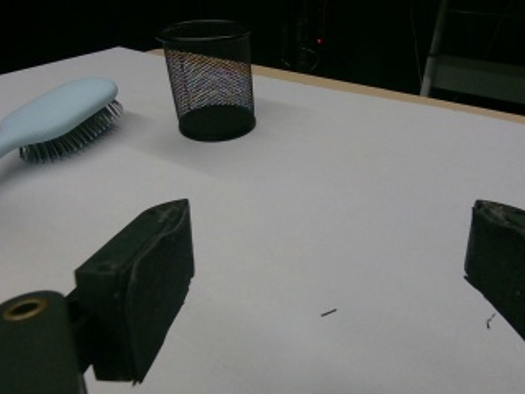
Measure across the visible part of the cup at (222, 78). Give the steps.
Real span ≈ 7.8 cm
Edge pixels: (170, 82), (252, 77)
Span in pixels = √((252 − 170)² + (82 − 77)²) = 82 px
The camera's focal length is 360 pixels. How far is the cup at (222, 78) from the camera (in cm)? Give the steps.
Distance from the camera = focal length × real span ÷ span in pixels = 360 × 7.8 ÷ 82 = 34.2 cm
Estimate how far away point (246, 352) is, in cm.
17.9
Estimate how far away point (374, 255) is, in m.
0.233
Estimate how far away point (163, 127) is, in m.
0.387
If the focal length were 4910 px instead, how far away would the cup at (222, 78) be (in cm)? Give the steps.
Distance from the camera = focal length × real span ÷ span in pixels = 4910 × 7.8 ÷ 82 = 467.0 cm
